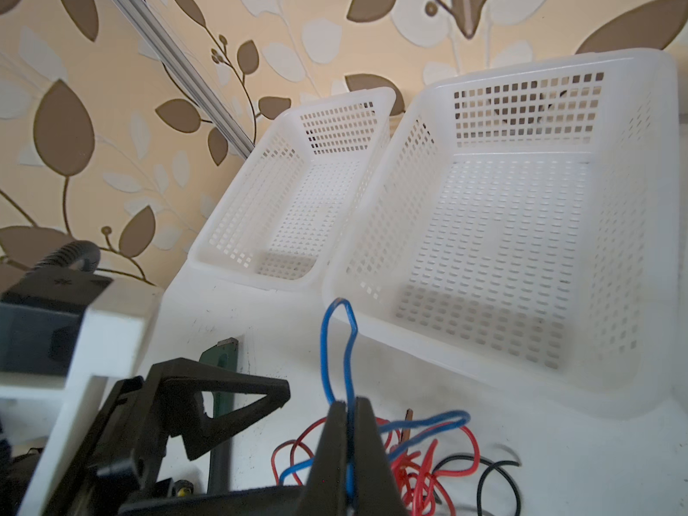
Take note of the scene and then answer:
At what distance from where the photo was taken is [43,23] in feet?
1.589

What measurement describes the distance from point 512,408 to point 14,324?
340 mm

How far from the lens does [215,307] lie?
53.5cm

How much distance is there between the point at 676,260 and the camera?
18.9 centimetres

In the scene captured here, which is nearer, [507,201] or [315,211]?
[507,201]

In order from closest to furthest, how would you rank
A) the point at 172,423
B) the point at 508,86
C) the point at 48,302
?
the point at 48,302 → the point at 172,423 → the point at 508,86

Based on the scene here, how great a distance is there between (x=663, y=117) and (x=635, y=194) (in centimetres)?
6.3

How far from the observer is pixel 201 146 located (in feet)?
2.383

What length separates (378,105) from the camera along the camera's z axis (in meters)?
0.475

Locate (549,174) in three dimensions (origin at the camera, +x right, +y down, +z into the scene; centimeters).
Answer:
(26.5, -10.2, 36.9)

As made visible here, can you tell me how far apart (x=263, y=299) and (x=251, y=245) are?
0.101 meters

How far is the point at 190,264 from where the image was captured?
17.52 inches

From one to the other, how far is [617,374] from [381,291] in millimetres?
223

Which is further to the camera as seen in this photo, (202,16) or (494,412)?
(202,16)

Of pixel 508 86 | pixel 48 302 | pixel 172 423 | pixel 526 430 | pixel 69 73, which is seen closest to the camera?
pixel 48 302

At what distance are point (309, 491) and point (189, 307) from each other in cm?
58.6

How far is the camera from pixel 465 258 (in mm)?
364

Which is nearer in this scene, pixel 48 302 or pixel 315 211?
pixel 48 302

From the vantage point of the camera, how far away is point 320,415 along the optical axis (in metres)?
0.352

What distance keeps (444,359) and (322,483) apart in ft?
0.602

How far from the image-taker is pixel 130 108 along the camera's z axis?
0.598 m

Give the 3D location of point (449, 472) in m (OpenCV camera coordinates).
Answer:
(0.096, 0.182, 0.267)

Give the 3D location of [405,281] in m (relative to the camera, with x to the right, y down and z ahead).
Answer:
(0.082, 0.028, 0.384)
